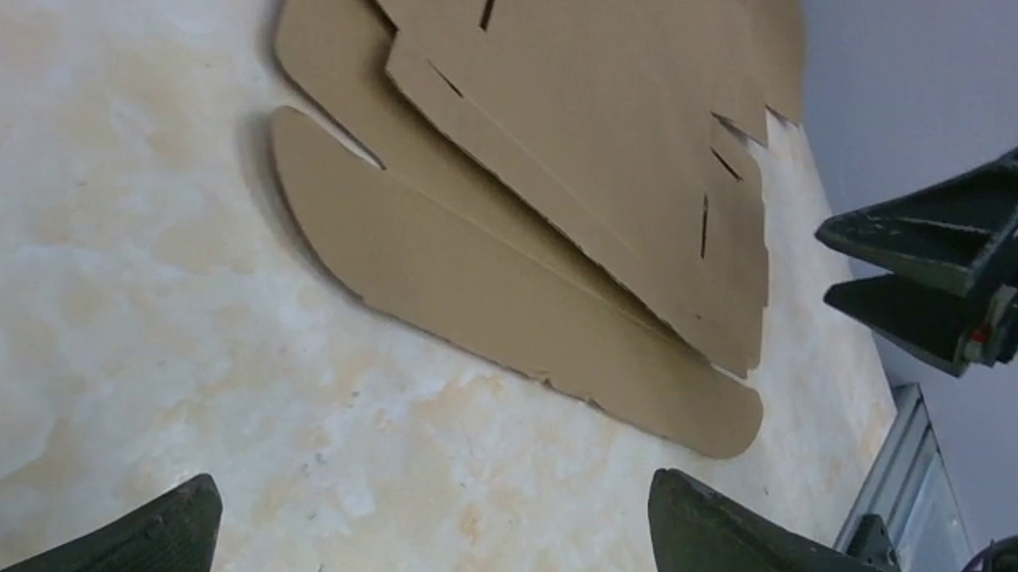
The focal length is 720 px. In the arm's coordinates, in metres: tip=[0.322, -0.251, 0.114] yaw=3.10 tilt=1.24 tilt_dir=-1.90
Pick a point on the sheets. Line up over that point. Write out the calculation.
Sheets: at (521, 215)
Where the gripper would land: (234, 521)
Error right in the picture ≈ 0.128 m
Error up in the picture ≈ 0.150 m
Picture right, in the arm's axes = (cos(yaw), sin(yaw)) = (cos(3.10), sin(3.10)) = (-0.999, 0.042)
Picture up, in the arm's axes = (-sin(yaw), cos(yaw)) = (-0.042, -0.999)
Move = error right * picture right + error up * picture up = 0.128 * (-0.999, 0.042) + 0.150 * (-0.042, -0.999) = (-0.134, -0.144) m
Goal = tip + move = (0.322, -0.251) + (-0.134, -0.144) = (0.188, -0.395) m
Length of the move = sqrt((-0.134)^2 + (-0.144)^2) = 0.197 m
Lined up already (within 0.02 m)? 0.197 >= 0.02, so no
